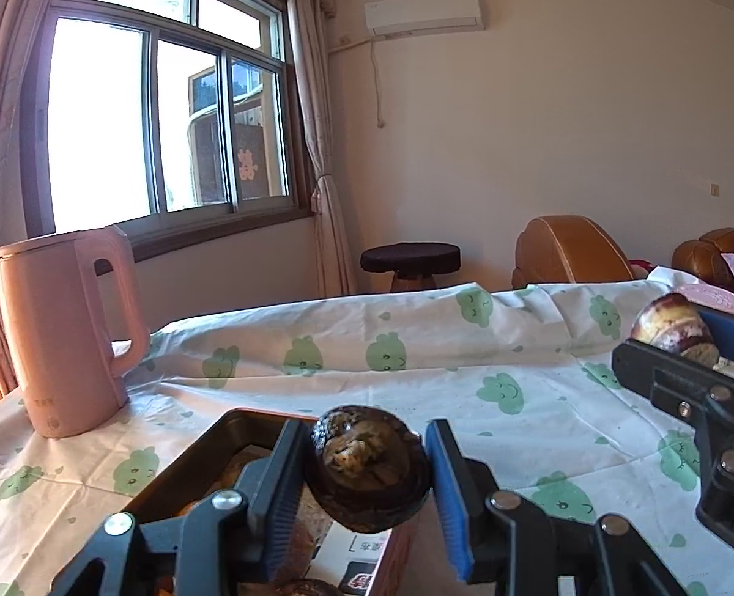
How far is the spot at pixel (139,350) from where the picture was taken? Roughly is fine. 14in
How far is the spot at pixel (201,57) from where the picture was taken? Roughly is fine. 58in
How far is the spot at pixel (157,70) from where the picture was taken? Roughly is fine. 46in
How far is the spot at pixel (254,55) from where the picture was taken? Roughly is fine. 70in
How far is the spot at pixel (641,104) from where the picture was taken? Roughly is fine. 71in
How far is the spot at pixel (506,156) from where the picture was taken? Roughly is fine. 87in
